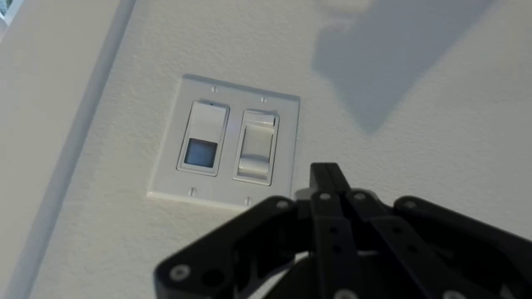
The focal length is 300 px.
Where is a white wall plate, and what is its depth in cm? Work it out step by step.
Position in the image: (231, 136)
Edges: (164, 135), (295, 153)
Apparent size = √((295 - 164)² + (153 - 135)²) = 132 px
Actual size ≈ 11.5 cm
Distance from the camera = focal length × actual size / apparent size = 300 × 11.5 / 132 = 26.1 cm
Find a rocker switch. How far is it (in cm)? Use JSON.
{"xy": [206, 120], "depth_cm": 26.9}
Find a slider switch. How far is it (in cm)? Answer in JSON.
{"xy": [257, 143], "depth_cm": 27.0}
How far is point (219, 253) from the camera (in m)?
0.093
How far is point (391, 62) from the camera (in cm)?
34.4
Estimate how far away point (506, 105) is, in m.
0.355
